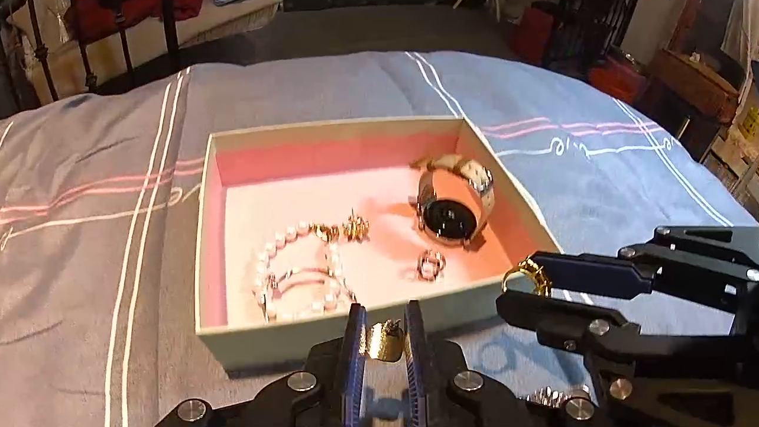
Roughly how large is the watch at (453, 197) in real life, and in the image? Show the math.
Physical span ≈ 6.2 cm
Endpoints: (452, 154), (456, 244)
Span in pixels = √((456 - 452)² + (244 - 154)²) = 90 px
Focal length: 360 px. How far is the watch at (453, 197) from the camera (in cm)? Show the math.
Depth = focal length · physical span / span in pixels = 360 · 6.2 / 90 = 24.8 cm
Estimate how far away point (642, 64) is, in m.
1.84
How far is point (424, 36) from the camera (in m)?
1.97
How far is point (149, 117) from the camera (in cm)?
32.3
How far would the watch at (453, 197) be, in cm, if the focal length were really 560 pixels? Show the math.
Depth = focal length · physical span / span in pixels = 560 · 6.2 / 90 = 38.6 cm
